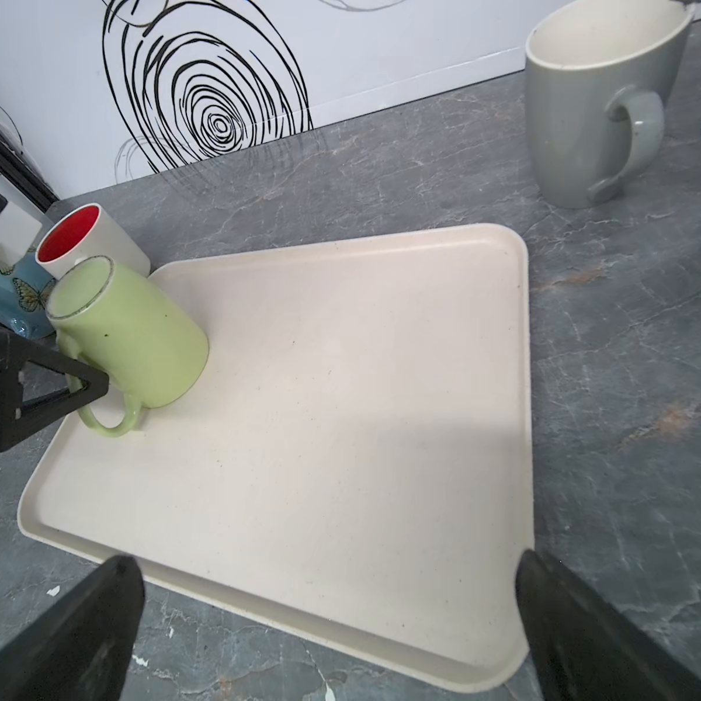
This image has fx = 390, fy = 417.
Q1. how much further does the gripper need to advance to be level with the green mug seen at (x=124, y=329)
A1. 19.2 cm

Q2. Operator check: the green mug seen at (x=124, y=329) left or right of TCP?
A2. Left

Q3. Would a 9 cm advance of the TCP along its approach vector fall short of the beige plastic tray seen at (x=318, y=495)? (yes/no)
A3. Yes

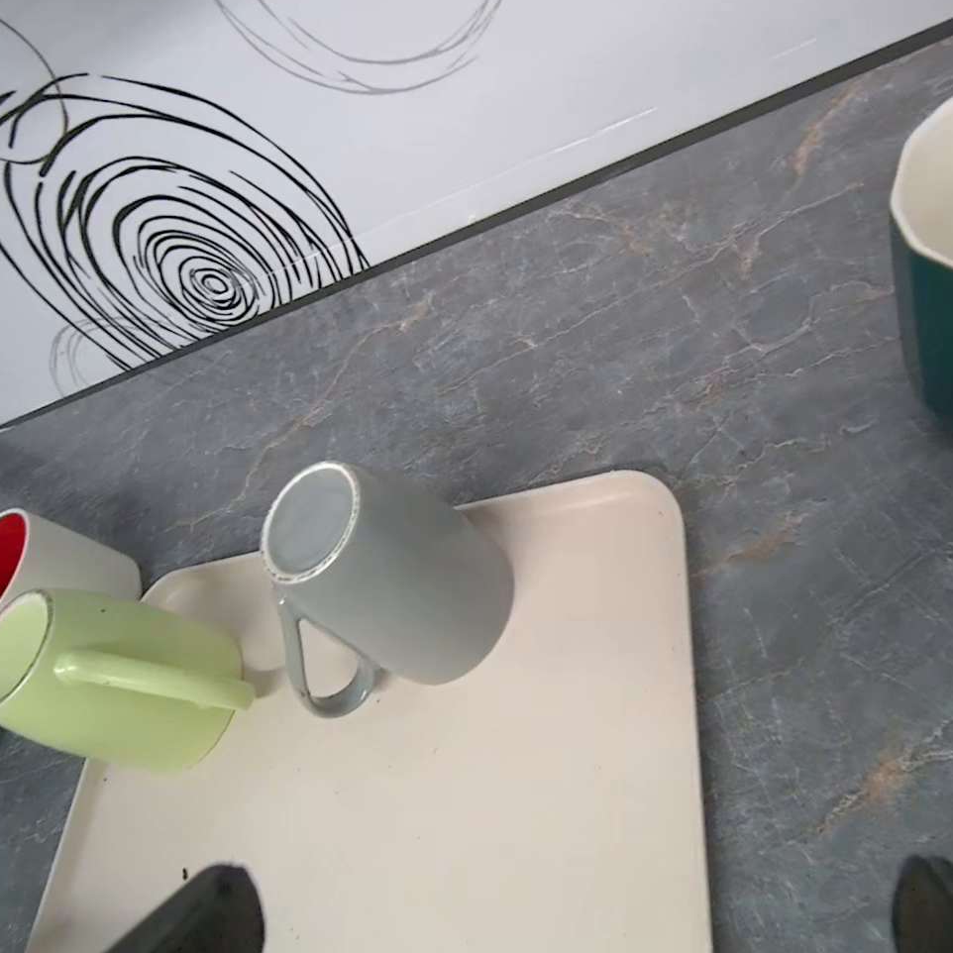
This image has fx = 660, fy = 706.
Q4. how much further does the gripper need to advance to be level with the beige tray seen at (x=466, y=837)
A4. 14.5 cm

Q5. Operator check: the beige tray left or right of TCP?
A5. Left

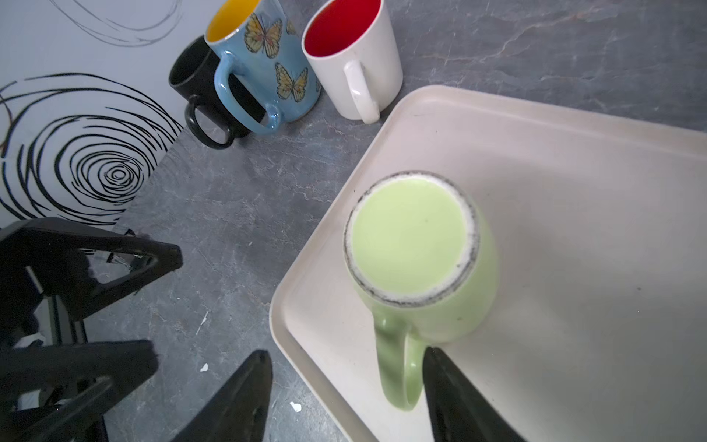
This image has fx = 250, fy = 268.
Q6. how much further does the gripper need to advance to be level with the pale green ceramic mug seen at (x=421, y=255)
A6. 2.1 cm

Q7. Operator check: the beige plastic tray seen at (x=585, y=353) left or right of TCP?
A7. Right

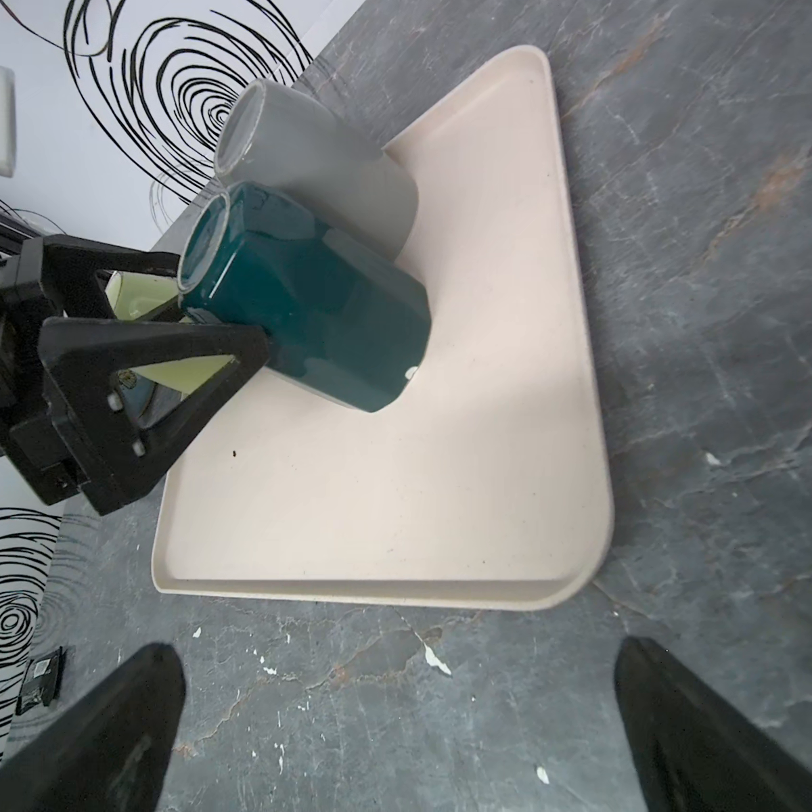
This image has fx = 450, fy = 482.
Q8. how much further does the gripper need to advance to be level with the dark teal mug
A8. 13.7 cm

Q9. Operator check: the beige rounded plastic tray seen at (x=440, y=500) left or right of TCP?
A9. Right

